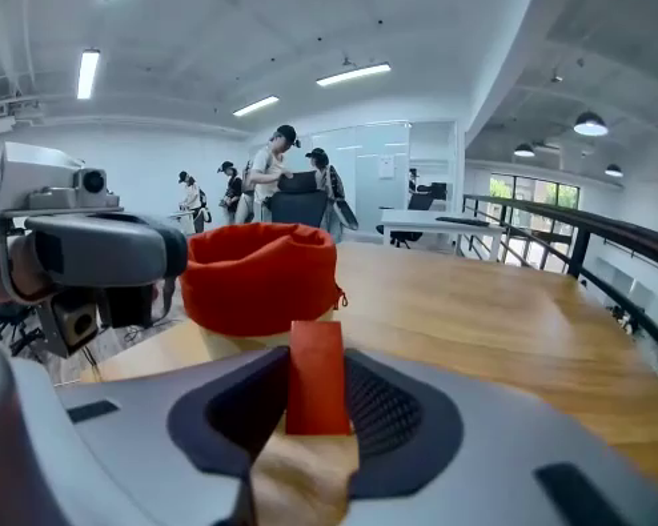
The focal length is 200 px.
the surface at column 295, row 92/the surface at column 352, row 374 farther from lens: surface at column 295, row 92
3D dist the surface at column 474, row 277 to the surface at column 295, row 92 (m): 4.91
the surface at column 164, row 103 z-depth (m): 2.62
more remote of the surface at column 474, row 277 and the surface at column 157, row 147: surface at column 157, row 147
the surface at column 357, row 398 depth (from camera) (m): 0.08
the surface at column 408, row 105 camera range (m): 2.97
